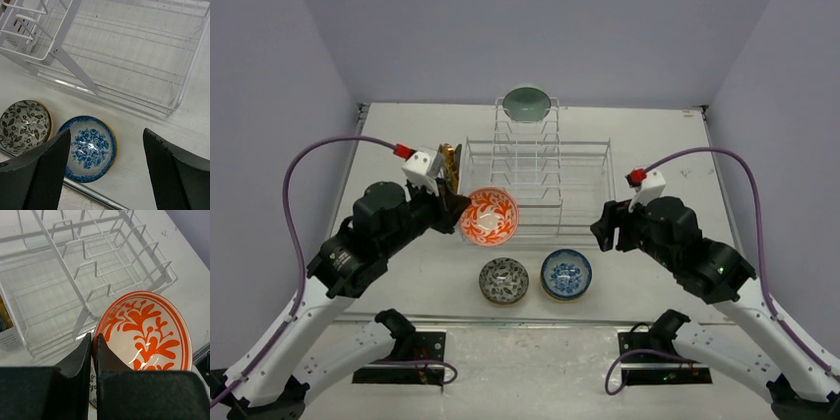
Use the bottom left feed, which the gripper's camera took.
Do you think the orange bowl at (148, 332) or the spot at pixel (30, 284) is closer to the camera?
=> the orange bowl at (148, 332)
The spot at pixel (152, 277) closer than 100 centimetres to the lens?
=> yes
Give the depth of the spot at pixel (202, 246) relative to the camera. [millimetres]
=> 732 millimetres
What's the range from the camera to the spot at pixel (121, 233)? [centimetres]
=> 63.9 centimetres
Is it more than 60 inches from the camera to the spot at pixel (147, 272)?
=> no
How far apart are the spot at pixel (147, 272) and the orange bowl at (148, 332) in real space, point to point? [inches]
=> 17.5 inches
